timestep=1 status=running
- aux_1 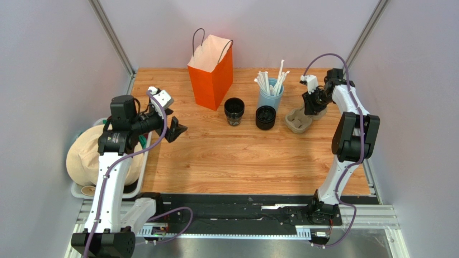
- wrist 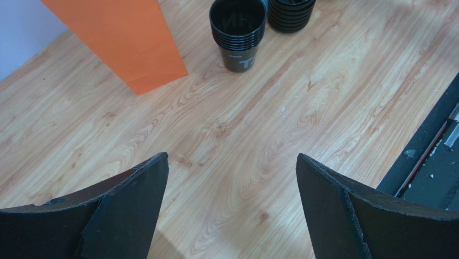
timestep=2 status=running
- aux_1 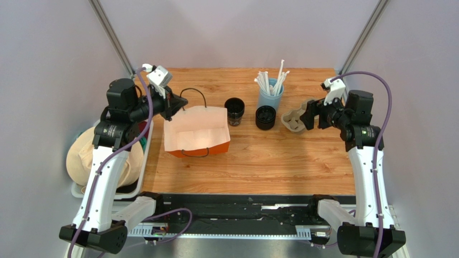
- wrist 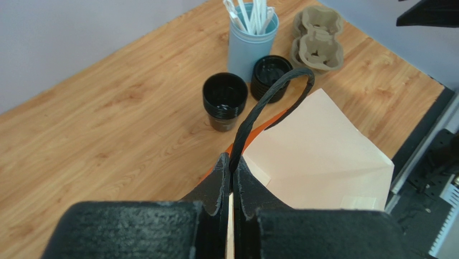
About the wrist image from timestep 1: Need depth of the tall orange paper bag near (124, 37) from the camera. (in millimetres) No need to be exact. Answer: Approx. 332 mm
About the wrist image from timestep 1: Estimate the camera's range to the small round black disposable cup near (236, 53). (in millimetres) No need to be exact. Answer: Approx. 398 mm
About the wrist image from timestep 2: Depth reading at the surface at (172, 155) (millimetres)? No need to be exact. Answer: Approx. 523 mm
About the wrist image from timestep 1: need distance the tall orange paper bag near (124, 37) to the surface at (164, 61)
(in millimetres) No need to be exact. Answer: Approx. 87 mm
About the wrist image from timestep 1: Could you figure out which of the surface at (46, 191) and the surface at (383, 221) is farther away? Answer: The surface at (46, 191)
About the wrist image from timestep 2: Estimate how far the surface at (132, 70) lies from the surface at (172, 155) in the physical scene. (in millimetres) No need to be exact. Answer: Approx. 266 mm
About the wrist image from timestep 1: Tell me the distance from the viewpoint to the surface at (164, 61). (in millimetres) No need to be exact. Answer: Approx. 412 mm
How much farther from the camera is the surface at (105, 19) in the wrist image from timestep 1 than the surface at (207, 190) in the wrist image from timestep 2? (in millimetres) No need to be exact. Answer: 209 mm
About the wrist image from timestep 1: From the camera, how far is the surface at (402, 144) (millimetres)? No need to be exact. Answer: Approx. 420 mm
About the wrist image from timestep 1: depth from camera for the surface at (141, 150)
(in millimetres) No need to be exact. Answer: Approx. 437 mm
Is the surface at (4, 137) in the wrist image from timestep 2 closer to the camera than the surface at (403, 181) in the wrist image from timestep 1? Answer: No
